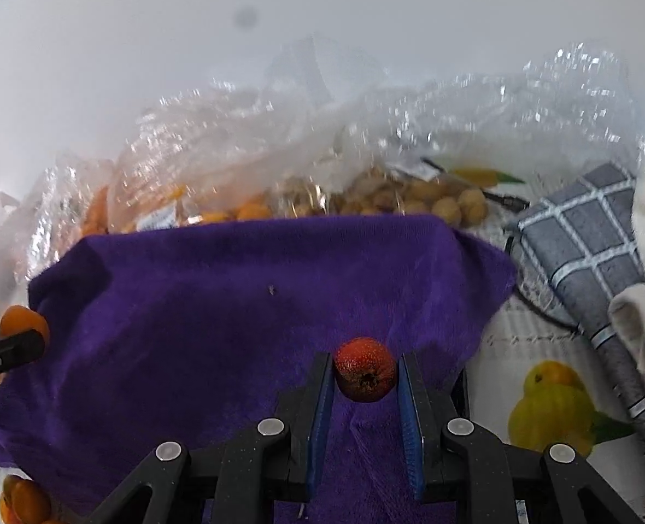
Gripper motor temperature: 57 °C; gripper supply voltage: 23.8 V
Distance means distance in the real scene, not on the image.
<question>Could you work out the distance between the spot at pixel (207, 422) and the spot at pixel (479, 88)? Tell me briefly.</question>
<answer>About 24 centimetres, straight-line.</answer>
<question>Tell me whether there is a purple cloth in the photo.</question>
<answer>Yes, there is.</answer>
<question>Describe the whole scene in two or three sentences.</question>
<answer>A black two-fingered gripper holds a small, round, reddish object over a purple cloth. Behind the cloth are clear plastic bags with orange and brown round items inside, against a pale wall. On the right are a grey cloth with white lines and a light surface printed with yellow fruit.</answer>
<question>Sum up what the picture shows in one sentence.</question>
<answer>A black gripper is holding a small reddish round object above a purple cloth, with plastic bags of produce behind it.</answer>
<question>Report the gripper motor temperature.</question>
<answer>The gripper motor temperature is 57 °C.</answer>
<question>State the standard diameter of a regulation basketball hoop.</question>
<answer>18 inches (about 46 cm).</answer>
